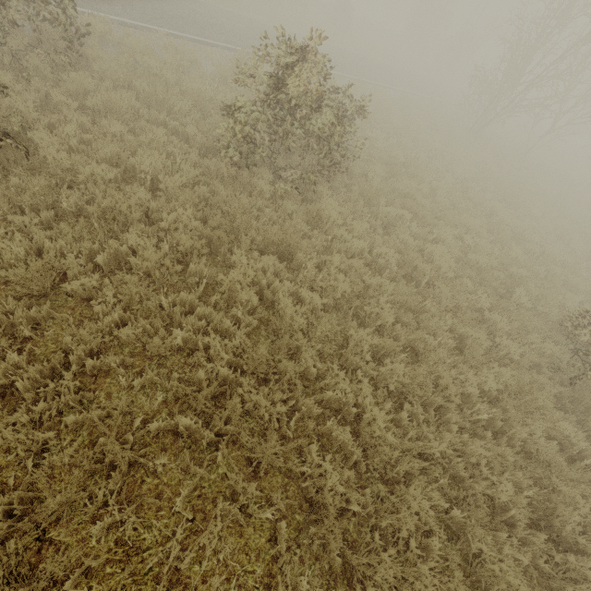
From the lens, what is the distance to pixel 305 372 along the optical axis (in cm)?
454

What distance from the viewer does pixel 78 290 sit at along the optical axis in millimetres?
3871

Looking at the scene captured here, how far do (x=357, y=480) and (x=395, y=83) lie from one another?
90.3 feet

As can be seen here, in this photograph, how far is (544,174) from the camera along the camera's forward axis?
62.7 feet

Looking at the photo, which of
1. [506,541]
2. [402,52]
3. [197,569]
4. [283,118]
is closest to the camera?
[197,569]

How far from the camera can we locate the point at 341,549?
3.09 metres

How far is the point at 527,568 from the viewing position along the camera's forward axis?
12.4 ft

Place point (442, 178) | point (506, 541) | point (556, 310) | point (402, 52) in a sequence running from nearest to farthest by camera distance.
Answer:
point (506, 541)
point (556, 310)
point (442, 178)
point (402, 52)

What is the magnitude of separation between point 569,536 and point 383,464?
296 cm

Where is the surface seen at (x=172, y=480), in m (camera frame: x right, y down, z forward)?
(-1.33, 1.99, 3.18)

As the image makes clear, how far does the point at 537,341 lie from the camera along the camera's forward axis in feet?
21.3

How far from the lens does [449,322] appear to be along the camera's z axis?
6.07 m

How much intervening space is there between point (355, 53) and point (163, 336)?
31.8 m

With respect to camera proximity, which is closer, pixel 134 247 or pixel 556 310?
pixel 134 247

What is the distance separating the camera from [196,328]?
415 cm

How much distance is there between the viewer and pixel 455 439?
4379 mm

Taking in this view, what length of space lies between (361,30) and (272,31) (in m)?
29.8

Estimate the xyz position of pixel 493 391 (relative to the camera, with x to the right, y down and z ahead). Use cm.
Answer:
(357, 174, 533)

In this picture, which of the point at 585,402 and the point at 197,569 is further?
the point at 585,402

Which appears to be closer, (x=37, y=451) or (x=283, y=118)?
(x=37, y=451)
